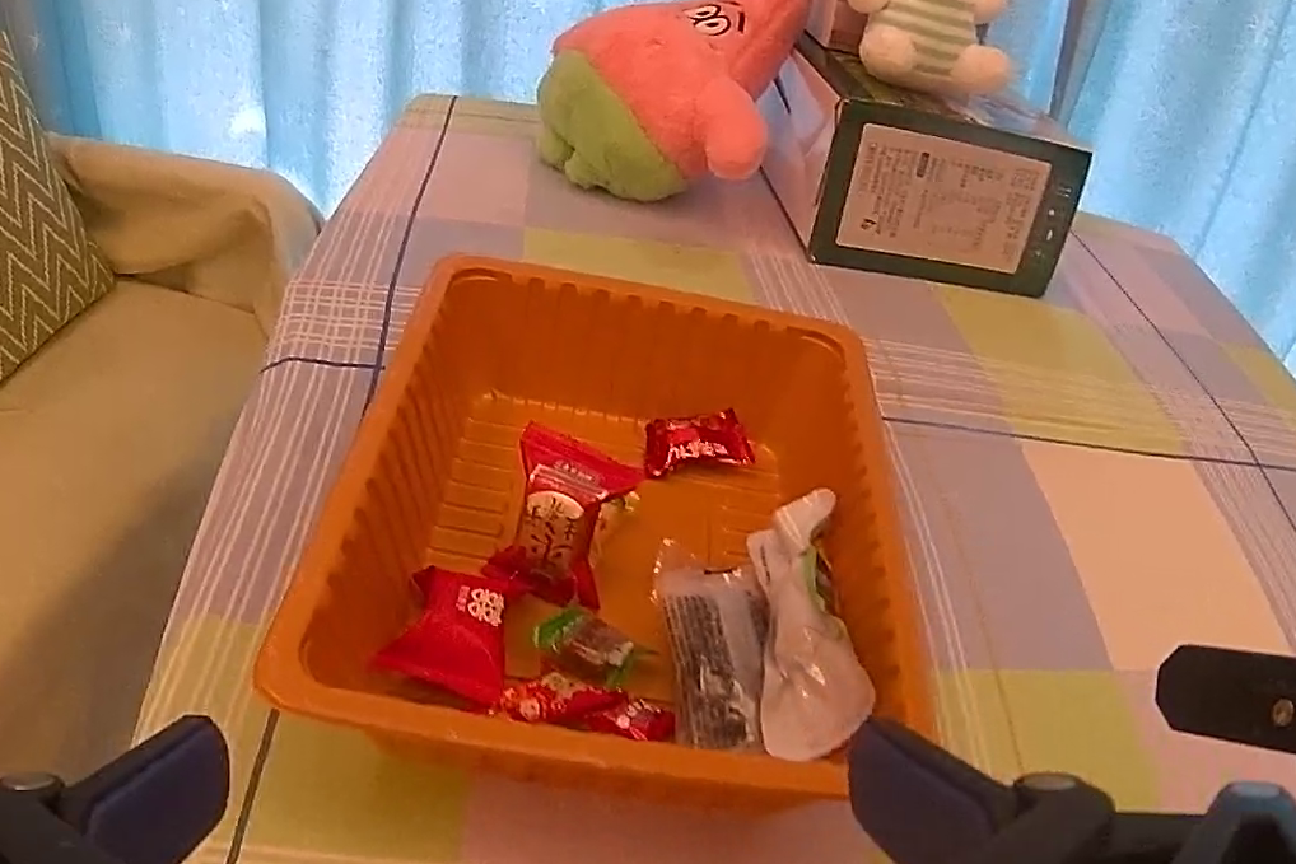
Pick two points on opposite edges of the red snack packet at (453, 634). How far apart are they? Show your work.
True size ≈ 4.3 cm
Edge pixels: (434, 683), (477, 577)
Size in the image = √((477 - 434)² + (683 - 577)²) = 114 px
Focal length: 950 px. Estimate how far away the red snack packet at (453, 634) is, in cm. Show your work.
Distance from the camera = focal length × true size / size in the image = 950 × 4.3 / 114 = 35.8 cm
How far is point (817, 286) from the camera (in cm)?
61.8
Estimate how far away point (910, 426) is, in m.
0.513
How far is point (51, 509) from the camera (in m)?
0.855
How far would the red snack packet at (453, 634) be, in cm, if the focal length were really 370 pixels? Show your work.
Distance from the camera = focal length × true size / size in the image = 370 × 4.3 / 114 = 14.0 cm
